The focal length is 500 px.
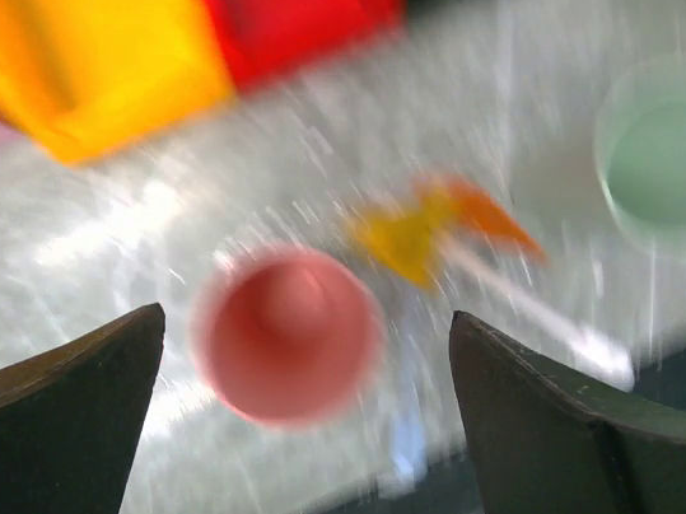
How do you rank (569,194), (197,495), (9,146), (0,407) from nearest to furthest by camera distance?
(0,407) → (569,194) → (9,146) → (197,495)

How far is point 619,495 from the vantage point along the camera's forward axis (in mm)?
64

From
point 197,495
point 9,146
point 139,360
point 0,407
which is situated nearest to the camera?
point 0,407

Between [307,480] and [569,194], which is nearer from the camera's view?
[569,194]

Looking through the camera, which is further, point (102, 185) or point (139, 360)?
point (102, 185)

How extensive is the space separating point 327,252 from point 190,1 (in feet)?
0.603

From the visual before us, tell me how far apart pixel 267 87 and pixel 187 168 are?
0.270 feet

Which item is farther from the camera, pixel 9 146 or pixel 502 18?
pixel 502 18

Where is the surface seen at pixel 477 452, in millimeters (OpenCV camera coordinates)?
(33, 47, 121)

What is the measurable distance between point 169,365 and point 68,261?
0.103m

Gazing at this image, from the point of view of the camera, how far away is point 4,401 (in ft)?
0.252

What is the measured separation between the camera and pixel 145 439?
0.357 metres

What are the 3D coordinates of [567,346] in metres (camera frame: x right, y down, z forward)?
(0.178, 0.072, 0.401)

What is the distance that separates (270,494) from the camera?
0.372 m

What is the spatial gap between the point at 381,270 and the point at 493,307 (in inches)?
3.70

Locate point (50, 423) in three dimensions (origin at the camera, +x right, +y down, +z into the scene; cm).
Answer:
(-5.2, 3.0, 8.6)

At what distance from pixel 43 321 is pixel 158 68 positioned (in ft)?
0.645

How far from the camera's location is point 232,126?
1.172ft

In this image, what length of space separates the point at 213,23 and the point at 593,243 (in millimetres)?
322

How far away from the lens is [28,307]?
1.121 feet

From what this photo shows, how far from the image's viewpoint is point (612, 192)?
14.39 inches

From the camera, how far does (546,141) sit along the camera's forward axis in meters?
0.391

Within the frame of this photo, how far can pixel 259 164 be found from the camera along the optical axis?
0.361 m
